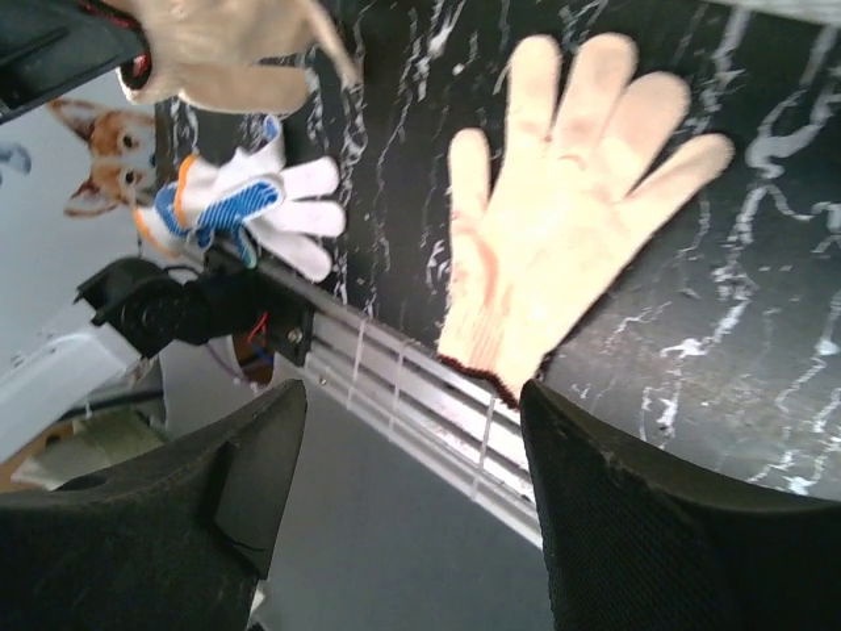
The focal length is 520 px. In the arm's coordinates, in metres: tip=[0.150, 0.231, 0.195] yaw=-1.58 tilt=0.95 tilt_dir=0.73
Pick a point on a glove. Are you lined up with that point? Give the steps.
Glove: at (539, 246)
Going straight down, the gripper lands at: (648, 306)
Offset right in the image ≈ -0.062 m
Offset up in the image ≈ 0.029 m
Image right, in the arm's axes = (cos(yaw), sin(yaw)) = (cos(-1.58), sin(-1.58)) = (-0.009, -1.000)
Image up, in the arm's axes = (-sin(yaw), cos(yaw)) = (1.000, -0.009)
Move = offset right * image right + offset up * image up = -0.062 * (-0.009, -1.000) + 0.029 * (1.000, -0.009) = (0.030, 0.062) m
New position = tip + move = (0.150, 0.231) + (0.030, 0.062) = (0.180, 0.293) m
Distance to move = sqrt(0.030^2 + 0.062^2) = 0.069 m
Lined up (within 0.02 m)? 0.069 >= 0.02, so no
